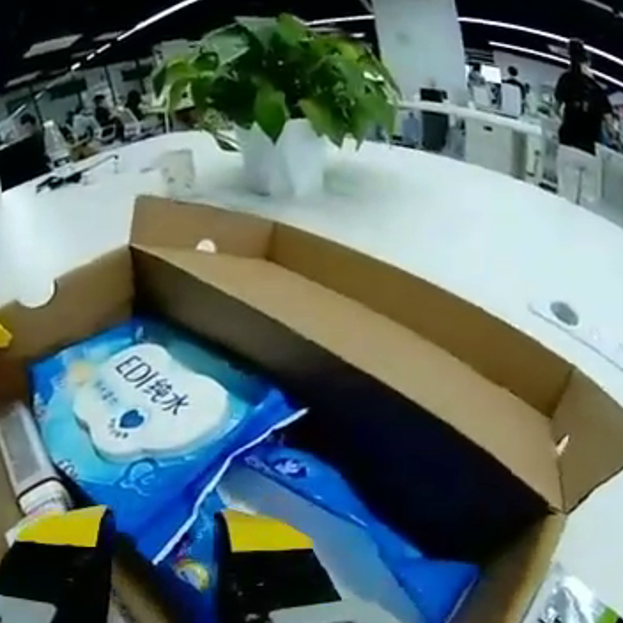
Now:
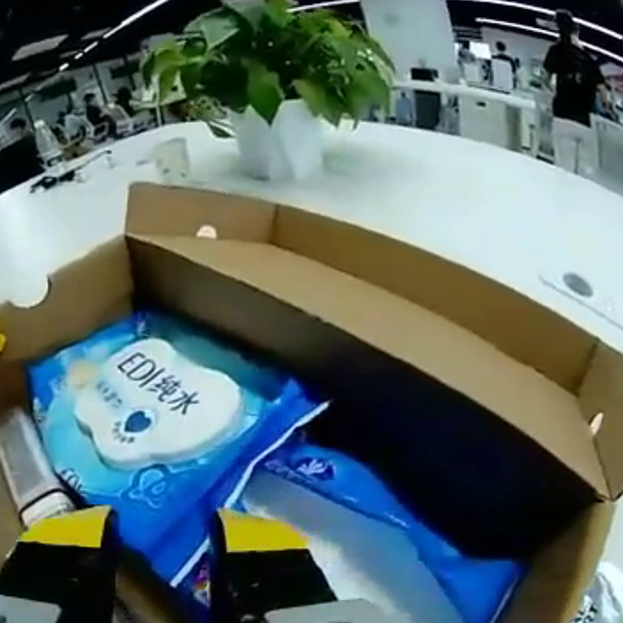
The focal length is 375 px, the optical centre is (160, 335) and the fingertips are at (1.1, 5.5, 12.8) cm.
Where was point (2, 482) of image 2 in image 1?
[2, 469]
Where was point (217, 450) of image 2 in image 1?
[203, 448]
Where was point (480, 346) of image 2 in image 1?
[458, 367]
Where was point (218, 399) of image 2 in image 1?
[206, 402]
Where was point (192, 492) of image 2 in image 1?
[177, 484]
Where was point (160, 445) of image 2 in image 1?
[151, 441]
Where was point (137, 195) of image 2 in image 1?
[143, 208]
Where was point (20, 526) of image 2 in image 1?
[17, 511]
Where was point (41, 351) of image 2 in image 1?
[44, 349]
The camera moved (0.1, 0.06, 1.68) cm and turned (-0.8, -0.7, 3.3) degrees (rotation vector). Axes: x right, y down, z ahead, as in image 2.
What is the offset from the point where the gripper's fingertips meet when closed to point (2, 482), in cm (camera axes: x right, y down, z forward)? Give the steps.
In image 1: (2, 469)
Lens distortion: too large to triangulate
Depth ≈ 18.2 cm
Right of the camera ≈ -8.7 cm
Down from the camera ≈ 8.1 cm
From the fingertips = (right, down, depth) - fingertips = (-8.7, 8.1, 18.2) - (1.1, 5.5, 12.8) = (-9.8, 2.6, 5.4) cm
Would closing now pinch that exact spot? no
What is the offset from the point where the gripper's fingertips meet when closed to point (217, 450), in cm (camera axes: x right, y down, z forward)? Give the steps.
In image 1: (203, 448)
Lens distortion: small
Without the rotation = (203, 448) rotated by (0.8, 0.7, -3.3) degrees = (214, 440)
Shift in y = 440 - 450 = -10 px
Pixels from centre = 440 - 335 = 105 px
Depth = (focal length · move down - pixels from centre · move ahead) / shift = (375 · 0.06 - 105 · 1.68) / (-10) = (22.5 - 176.4) / (-10) = -153.9 / (-10) = 15.4 cm
Right of the camera ≈ 2.4 cm
Down from the camera ≈ 4.9 cm
From the fingertips = (right, down, depth) - fingertips = (2.4, 4.9, 15.4) - (1.1, 5.5, 12.8) = (1.3, -0.6, 2.6) cm
Would closing now pinch that exact spot? no
